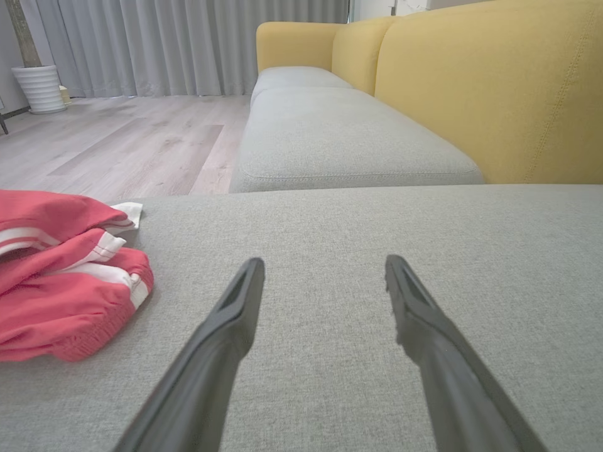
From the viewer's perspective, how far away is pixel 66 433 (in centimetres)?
17.6

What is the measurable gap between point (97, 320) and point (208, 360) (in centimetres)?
18.6

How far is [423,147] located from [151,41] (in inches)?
141.35

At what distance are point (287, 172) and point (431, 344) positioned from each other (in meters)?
0.570

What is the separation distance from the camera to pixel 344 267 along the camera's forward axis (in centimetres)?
28.6

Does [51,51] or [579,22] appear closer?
[579,22]

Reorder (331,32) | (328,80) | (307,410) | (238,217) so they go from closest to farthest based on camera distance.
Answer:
(307,410), (238,217), (328,80), (331,32)

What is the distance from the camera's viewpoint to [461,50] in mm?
814

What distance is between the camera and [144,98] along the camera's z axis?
3.333m

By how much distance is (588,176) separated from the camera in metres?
0.594

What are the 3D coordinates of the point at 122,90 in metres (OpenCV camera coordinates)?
(-1.938, -1.472, 3.480)

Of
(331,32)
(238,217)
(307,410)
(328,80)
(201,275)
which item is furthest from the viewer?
(331,32)

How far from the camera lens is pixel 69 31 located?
10.390ft

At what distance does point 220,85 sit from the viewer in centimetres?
352.7

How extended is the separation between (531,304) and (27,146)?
2.578 m

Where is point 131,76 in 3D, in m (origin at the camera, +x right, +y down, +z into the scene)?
(-1.814, -1.605, 3.425)

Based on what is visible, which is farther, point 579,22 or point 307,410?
point 579,22

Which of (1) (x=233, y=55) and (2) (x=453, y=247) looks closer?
(2) (x=453, y=247)

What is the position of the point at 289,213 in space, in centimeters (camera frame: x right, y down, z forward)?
(-1.5, -1.6, 38.9)

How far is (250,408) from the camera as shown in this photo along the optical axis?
7.22 inches

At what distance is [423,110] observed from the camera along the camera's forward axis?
3.366 feet

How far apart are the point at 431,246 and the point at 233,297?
26.7cm

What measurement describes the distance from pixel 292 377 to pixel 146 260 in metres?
0.157
